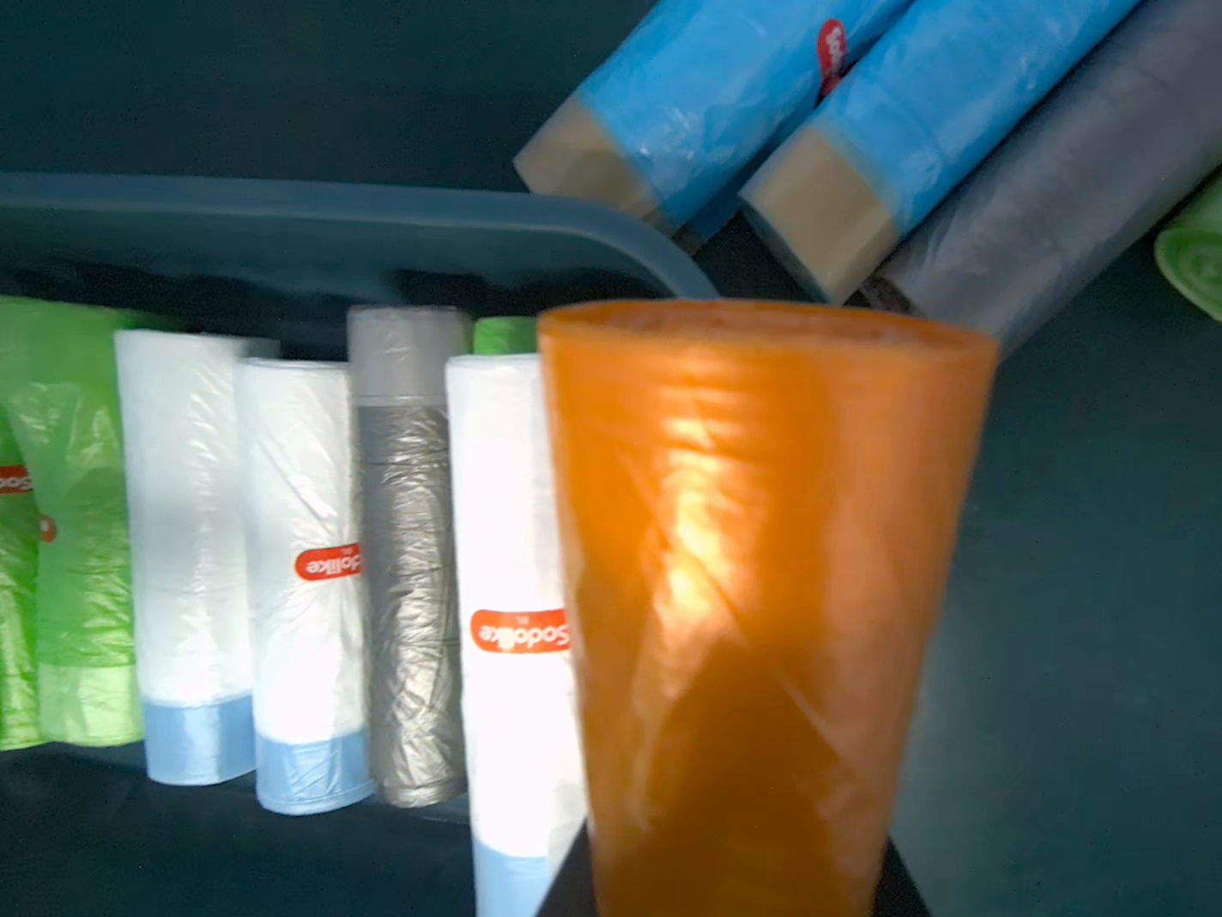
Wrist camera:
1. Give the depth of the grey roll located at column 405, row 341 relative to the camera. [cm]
17.9cm
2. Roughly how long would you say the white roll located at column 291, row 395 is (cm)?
14.4cm
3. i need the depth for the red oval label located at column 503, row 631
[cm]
14.2cm
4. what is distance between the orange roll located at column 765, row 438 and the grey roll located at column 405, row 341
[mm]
165mm
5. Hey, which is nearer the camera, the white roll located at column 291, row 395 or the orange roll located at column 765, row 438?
the orange roll
